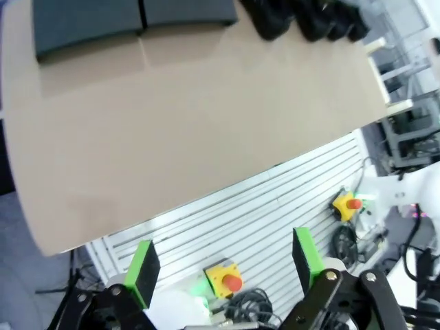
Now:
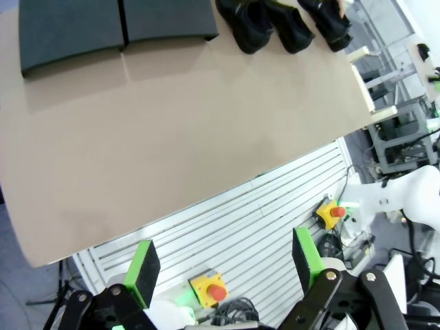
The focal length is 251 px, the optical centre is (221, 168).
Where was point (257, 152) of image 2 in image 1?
[277, 140]
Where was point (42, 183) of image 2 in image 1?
[57, 170]
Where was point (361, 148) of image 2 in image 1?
[374, 140]
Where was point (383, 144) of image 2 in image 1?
[397, 138]
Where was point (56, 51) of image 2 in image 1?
[71, 34]
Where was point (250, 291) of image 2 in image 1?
[266, 281]
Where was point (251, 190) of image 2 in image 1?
[268, 179]
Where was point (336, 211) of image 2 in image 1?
[352, 203]
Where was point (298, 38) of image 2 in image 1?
[317, 27]
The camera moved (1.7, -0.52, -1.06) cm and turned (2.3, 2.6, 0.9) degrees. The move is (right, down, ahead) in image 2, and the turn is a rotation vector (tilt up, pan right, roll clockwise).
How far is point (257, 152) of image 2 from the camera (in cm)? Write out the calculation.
Same point in image 1: (277, 140)
Lens distortion: small
With the camera's turn undone = (277, 140) rotated by (-2.3, -2.6, -0.9) degrees = (265, 150)
Parallax in x = 265 - 257 = 8 px, too small to triangulate
Depth by eye ~ 59.9 cm
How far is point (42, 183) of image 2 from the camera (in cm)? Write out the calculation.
Same point in image 1: (57, 170)
Lens distortion: too large to triangulate
Depth by eye ~ 37.7 cm
